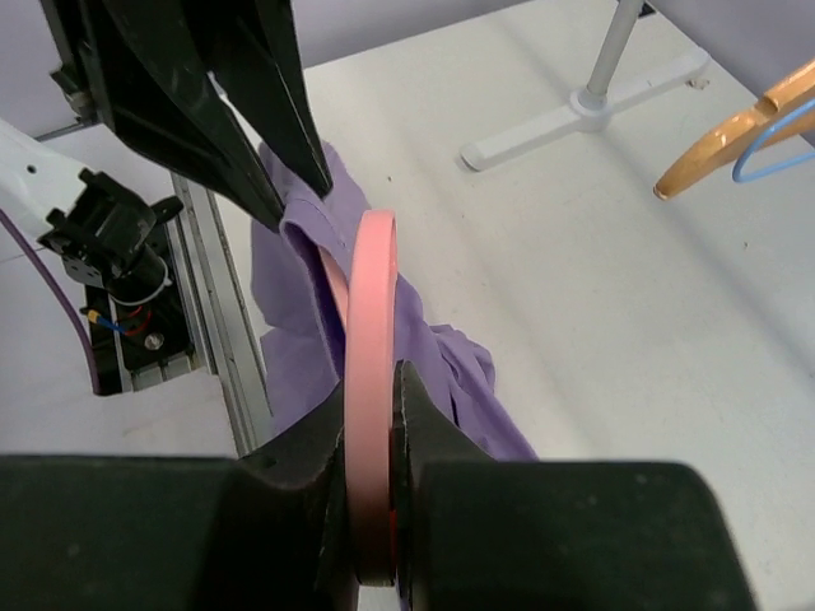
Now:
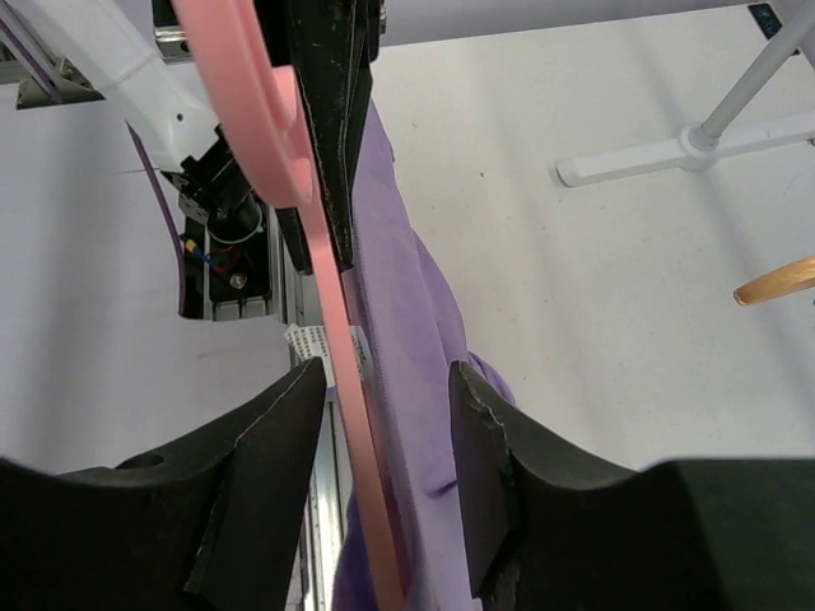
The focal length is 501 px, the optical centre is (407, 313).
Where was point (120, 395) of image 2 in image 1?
hidden
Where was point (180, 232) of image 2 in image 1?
[78, 307]
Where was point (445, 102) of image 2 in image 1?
[336, 119]
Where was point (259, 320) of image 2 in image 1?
[185, 377]
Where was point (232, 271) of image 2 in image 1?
[145, 333]
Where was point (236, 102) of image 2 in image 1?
moved
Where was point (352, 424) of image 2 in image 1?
moved
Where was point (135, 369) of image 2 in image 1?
hidden
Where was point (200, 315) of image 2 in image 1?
[118, 388]
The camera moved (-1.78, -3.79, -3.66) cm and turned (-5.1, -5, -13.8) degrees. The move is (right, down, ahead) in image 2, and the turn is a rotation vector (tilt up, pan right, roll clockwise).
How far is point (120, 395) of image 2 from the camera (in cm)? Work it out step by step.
Same point in image 1: hidden, so can't triangulate
Estimated depth ≈ 52.8 cm
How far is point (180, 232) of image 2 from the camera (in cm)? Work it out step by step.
Same point in image 1: (78, 307)
Lens distortion: small
Corrected for the turn = (78, 307) rotated by (5.1, 5, 13.8) degrees = (149, 194)
Disparity in y = 194 − 232 = -38 px
Pixels from centre = 194 − 313 = -119 px
Depth = (focal length × move down − pixels from centre × move ahead) / disparity = (501 × (-3.79) − (-119) × (-3.66)) / (-38) = (-1898.79 − 435.54) / (-38) = -2334.33 / (-38) = 61.4 cm
